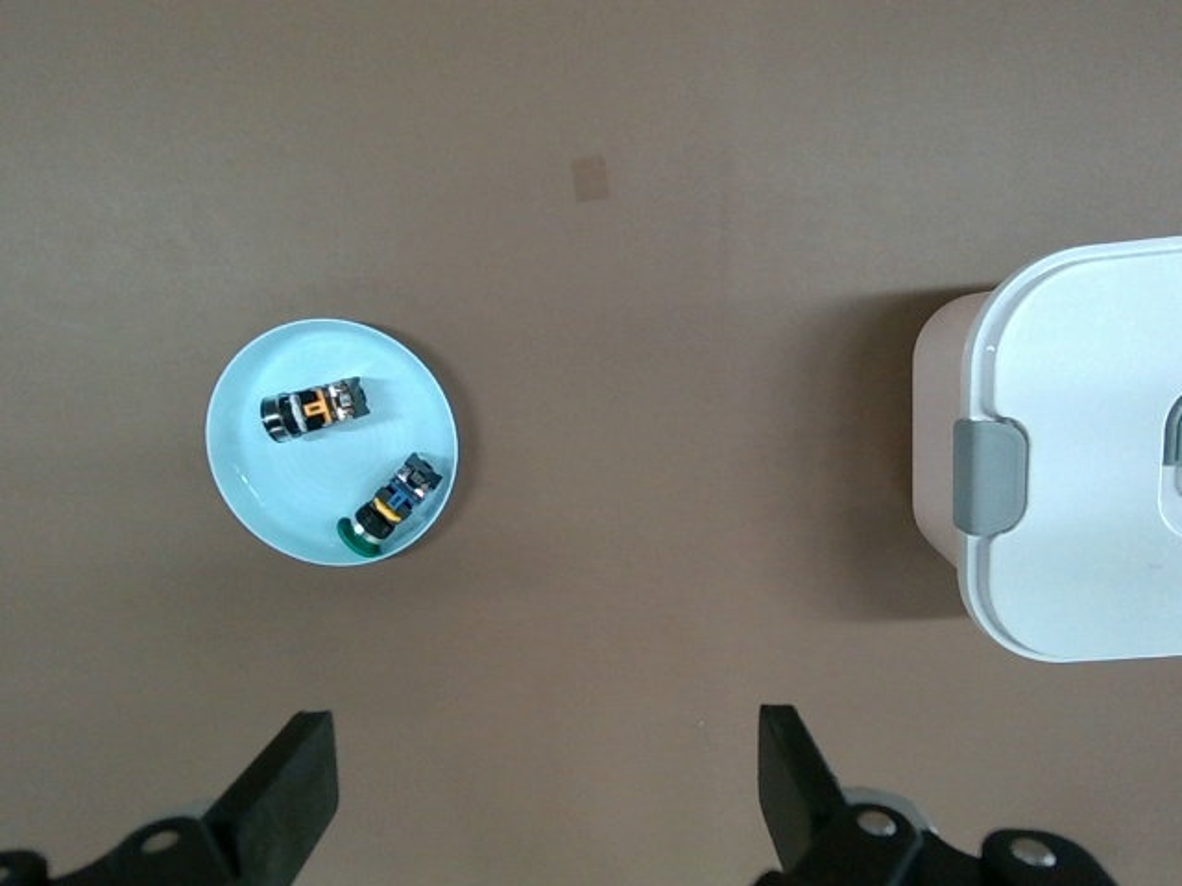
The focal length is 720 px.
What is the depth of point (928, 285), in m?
0.517
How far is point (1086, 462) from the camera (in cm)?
38.7
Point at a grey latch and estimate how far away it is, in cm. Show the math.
Pixel: (987, 447)
Edges: (990, 421), (990, 534)
Span in pixels = 534 − 421 = 113 px
Actual span ≈ 6.3 cm
Depth = focal length × actual span ÷ span in pixels = 720 × 6.3 ÷ 113 = 40.1 cm
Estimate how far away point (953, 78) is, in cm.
49.0
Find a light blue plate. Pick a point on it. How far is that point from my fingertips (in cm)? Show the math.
Where the fingertips would meet: at (551, 721), depth ≈ 16.4 cm
Light blue plate: at (289, 490), depth ≈ 54.3 cm
Forward = object depth − fingertip depth = 54.3 − 16.4 = 37.9 cm
Right of the fingertips ≈ -22.4 cm
Down from the fingertips ≈ -3.3 cm
Distance = √(forward² + right² + down²) = √(37.9² + (-22.4)² + (-3.3)²) = 44.1 cm
